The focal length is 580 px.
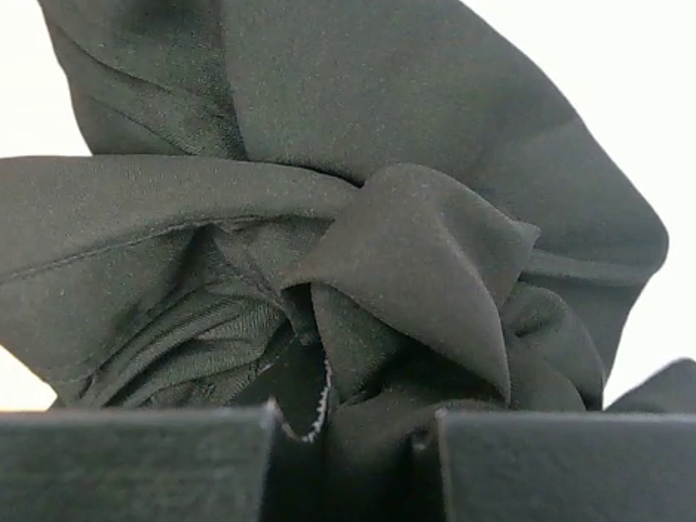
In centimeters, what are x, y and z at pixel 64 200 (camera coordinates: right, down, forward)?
(-6.6, -1.4, 13.8)

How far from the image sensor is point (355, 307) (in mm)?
96

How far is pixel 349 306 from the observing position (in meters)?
0.096

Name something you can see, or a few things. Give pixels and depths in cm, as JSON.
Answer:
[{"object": "black shirt", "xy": [339, 169], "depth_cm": 14.4}]

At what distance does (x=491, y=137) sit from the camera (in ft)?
0.491

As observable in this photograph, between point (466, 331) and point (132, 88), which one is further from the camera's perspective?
point (132, 88)

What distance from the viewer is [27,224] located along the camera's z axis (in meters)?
0.138

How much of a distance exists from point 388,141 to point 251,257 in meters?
0.044

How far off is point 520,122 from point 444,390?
0.091 metres

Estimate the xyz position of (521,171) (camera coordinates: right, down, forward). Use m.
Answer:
(0.047, -0.024, 0.155)

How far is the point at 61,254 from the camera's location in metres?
0.134

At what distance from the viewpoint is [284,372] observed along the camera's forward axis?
9.5 cm

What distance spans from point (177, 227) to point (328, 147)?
4.1 cm

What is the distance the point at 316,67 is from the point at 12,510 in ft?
0.408

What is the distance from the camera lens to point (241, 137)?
0.150 metres

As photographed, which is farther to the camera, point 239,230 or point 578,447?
point 239,230

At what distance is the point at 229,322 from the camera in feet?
0.482

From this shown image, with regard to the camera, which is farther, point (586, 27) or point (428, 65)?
point (586, 27)
